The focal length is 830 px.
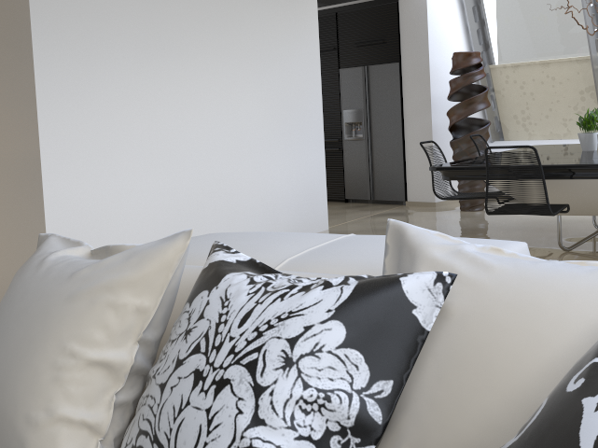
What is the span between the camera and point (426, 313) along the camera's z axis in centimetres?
126

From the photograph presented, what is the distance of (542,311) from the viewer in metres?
1.23

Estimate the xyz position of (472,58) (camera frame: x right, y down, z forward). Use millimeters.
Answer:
(1959, -1871, 9302)

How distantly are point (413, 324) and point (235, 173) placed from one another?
5967 mm

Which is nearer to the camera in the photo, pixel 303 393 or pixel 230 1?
pixel 303 393

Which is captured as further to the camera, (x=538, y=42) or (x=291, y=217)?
(x=538, y=42)

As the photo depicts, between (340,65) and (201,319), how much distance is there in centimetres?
984

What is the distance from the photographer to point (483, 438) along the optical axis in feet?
3.90

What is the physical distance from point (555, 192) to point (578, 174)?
0.50m

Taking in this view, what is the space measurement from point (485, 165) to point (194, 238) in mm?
3994

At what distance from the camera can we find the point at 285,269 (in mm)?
1854

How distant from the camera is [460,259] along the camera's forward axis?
53.9 inches

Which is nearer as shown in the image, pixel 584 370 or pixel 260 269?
pixel 584 370

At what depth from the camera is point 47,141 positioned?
530cm

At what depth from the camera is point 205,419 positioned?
1.26 meters

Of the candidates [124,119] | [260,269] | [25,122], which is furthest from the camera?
[124,119]

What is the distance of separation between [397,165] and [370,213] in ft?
3.10

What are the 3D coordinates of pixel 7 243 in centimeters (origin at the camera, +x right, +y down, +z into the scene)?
(-195, 13, 552)

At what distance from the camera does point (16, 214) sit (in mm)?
5440

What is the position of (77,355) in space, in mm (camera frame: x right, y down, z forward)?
(-394, 233, 1481)

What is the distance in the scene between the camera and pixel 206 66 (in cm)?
676

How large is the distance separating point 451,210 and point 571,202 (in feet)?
11.8

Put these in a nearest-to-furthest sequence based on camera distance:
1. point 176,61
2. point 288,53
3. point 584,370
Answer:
1. point 584,370
2. point 176,61
3. point 288,53
